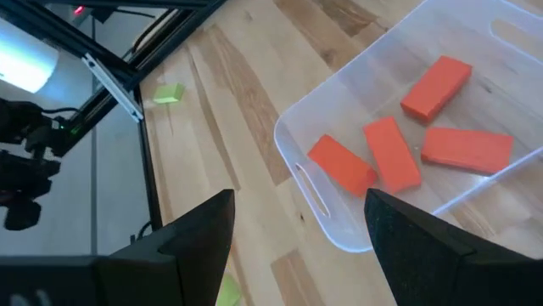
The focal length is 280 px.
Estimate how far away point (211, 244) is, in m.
0.079
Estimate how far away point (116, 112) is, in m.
0.606
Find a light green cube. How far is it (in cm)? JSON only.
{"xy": [168, 93], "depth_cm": 50.7}
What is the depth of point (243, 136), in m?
0.385
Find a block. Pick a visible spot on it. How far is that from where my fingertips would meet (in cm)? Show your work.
Where the fingertips would meet: at (301, 202), depth ≈ 10.9 cm
Block: at (396, 165), depth ≈ 23.6 cm
Forward = object depth - fingertip depth = 23.6 - 10.9 = 12.7 cm
Right of the fingertips ≈ 9.4 cm
Down from the fingertips ≈ -1.0 cm
Total distance = √(forward² + right² + down²) = √(12.7² + 9.4² + (-1.0)²) = 15.8 cm
